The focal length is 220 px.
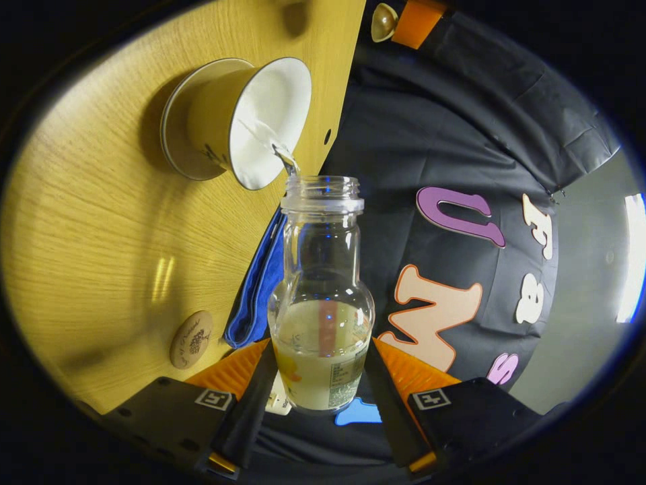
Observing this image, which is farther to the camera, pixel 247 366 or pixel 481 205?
pixel 481 205

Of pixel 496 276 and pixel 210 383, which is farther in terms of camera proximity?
pixel 496 276

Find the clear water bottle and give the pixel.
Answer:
(322, 296)

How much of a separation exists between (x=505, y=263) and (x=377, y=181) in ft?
1.93

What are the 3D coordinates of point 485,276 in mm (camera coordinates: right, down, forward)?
(548, 125, 564)

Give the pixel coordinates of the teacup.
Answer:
(243,128)

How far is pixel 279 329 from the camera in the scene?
91 mm

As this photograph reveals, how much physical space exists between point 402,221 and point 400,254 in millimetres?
119

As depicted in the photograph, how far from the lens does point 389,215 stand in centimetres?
62.1

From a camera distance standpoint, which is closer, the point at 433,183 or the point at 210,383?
the point at 210,383

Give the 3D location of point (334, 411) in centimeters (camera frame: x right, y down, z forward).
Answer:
(0.8, 13.8, 10.9)

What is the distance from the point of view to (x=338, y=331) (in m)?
0.09

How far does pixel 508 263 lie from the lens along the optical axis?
1.902ft

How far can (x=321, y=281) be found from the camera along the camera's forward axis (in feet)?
0.29

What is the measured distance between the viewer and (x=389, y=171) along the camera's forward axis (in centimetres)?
64.2

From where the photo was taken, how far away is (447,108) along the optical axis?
23.65 inches

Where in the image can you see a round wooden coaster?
[191,339]

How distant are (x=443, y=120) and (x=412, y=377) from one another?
3.013ft

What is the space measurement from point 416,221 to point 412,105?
0.48 m

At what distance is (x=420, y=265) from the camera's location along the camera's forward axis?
576mm
